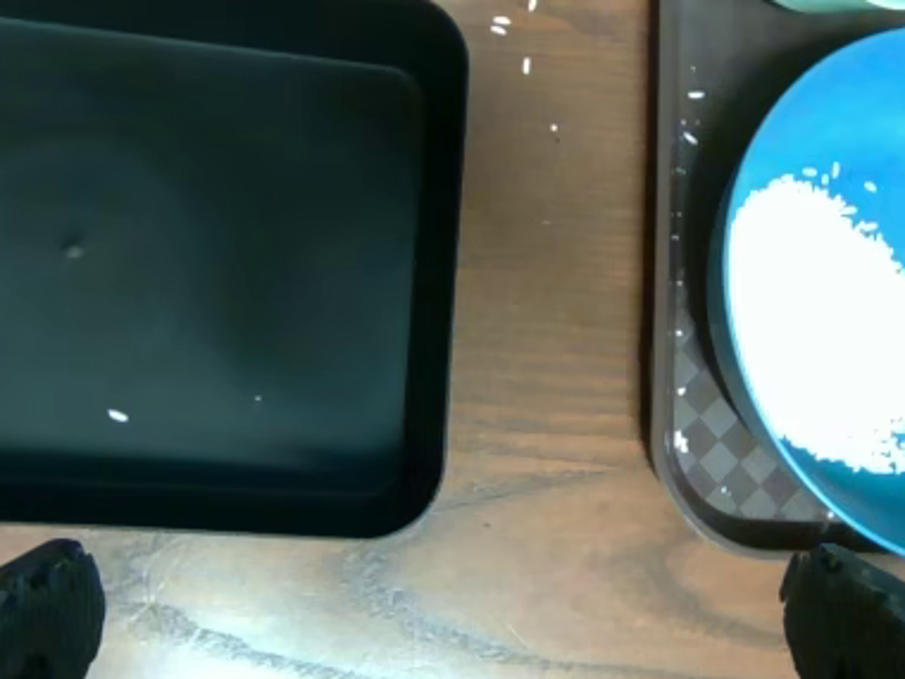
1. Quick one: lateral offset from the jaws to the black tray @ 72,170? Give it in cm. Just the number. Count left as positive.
+13.2
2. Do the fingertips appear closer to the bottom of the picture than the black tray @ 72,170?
yes
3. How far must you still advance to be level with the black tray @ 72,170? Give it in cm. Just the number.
20.0
